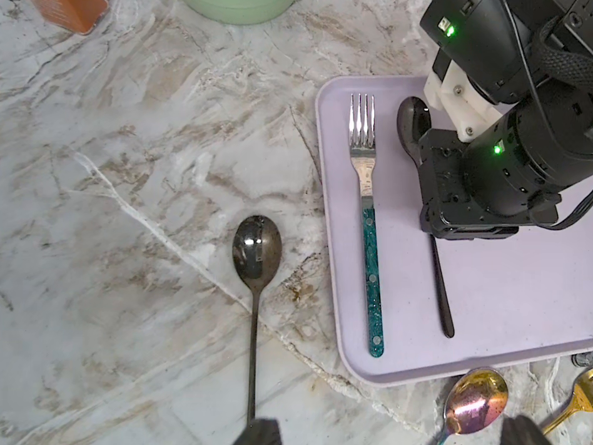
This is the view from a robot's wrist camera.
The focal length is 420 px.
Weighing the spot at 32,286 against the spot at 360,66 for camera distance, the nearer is the spot at 32,286.
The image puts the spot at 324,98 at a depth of 40.0 cm.
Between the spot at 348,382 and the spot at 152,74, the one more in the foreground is the spot at 348,382.
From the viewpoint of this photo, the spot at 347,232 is 35.9 cm away.
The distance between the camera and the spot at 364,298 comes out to 34.1 cm.
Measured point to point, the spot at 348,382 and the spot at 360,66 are 27.8 cm apart.
